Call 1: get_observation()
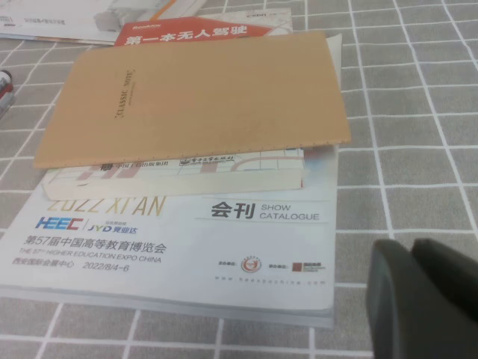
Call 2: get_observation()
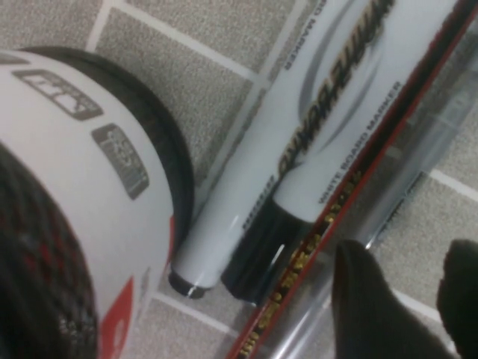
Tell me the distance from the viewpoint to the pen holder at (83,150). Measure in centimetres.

8

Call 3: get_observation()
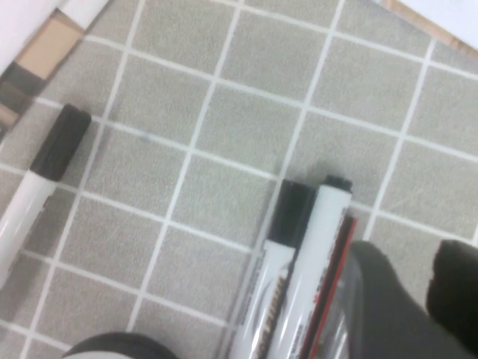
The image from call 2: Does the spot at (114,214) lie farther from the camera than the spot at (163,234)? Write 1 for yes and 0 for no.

0

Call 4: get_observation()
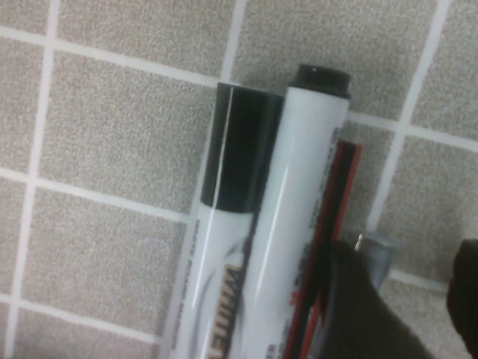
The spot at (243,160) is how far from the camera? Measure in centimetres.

11

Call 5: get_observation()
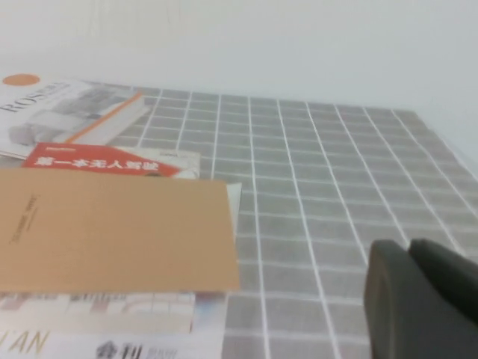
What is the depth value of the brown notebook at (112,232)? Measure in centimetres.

33

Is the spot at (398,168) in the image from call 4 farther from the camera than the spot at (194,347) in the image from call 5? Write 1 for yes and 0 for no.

0

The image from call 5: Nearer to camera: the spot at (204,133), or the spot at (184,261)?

spot at (184,261)

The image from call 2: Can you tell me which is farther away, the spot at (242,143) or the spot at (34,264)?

spot at (242,143)

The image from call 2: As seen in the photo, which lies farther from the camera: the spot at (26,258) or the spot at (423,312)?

spot at (423,312)

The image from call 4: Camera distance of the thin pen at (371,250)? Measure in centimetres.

12

